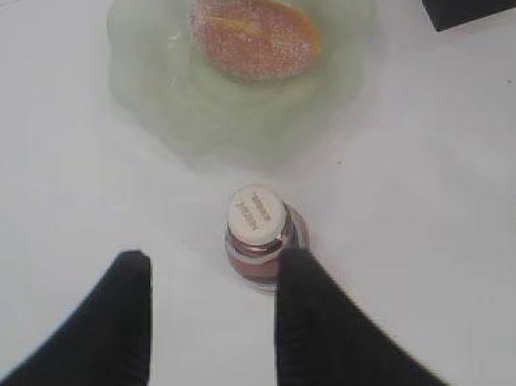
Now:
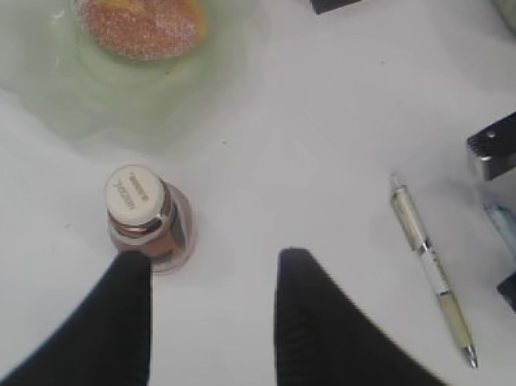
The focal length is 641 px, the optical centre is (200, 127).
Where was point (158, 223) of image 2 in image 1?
[279, 244]
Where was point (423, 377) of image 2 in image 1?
on the gripper
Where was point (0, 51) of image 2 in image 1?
[122, 72]
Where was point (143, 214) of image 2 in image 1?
[265, 235]
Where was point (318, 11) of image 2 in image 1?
[438, 27]
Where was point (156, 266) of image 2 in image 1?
[271, 286]
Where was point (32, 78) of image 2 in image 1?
[151, 98]
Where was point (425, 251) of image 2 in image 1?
out of view
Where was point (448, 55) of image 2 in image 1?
out of view
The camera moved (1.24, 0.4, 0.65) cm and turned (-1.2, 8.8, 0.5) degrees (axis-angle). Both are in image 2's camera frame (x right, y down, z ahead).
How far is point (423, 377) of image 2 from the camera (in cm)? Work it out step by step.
Same point in image 1: it moves with the camera, so can't triangulate
Estimated depth ≈ 7.8 cm
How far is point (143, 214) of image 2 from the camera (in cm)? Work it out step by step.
Same point in image 1: (265, 235)
Lens distortion: small
Without the rotation = (265, 235) rotated by (1.2, -8.8, -0.5) degrees = (167, 221)
Disparity in x = 167 − 143 = 24 px
Pixels from centre = 167 − 200 = -33 px
Depth = (focal length × move right − pixels from centre × move ahead) ÷ disparity = (641 × 1.24 − (-33) × 0.65) ÷ 24 = (794.84 − (-21.45)) ÷ 24 = 816.29 ÷ 24 = 34.0 cm
